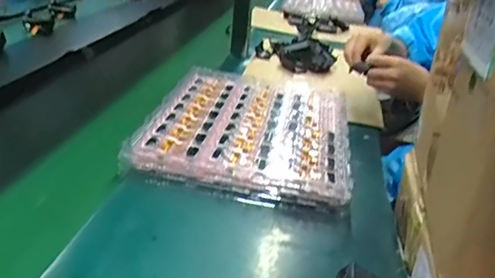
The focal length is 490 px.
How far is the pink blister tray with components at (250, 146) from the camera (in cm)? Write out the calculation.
Edge pixels: (122, 146), (351, 186)
Actual span ≈ 37.8 cm
Span in the image = sqrt((351 - 122)^2 + (186 - 146)^2) = 232 px
Distance from the camera = focal length * actual span / span in the image = 490 * 37.8 / 232 = 79.8 cm
